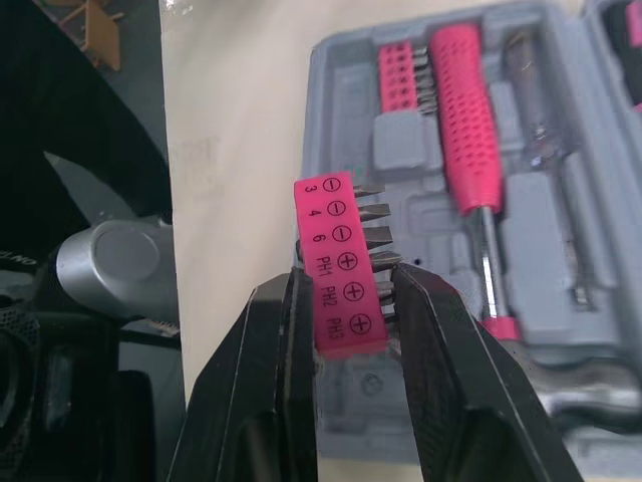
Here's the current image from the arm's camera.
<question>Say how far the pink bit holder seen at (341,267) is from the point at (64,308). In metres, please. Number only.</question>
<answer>0.290</answer>
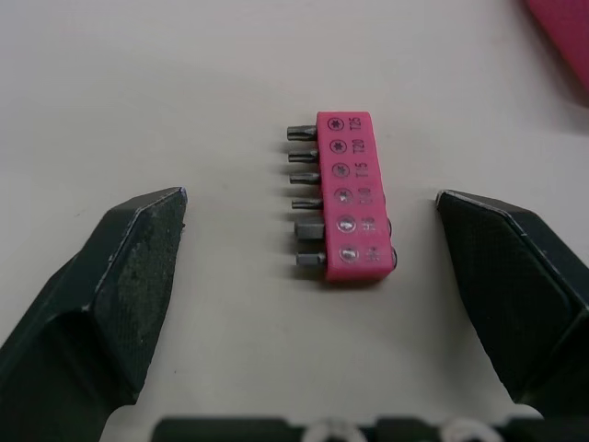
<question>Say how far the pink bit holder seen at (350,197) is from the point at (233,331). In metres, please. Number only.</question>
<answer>0.043</answer>
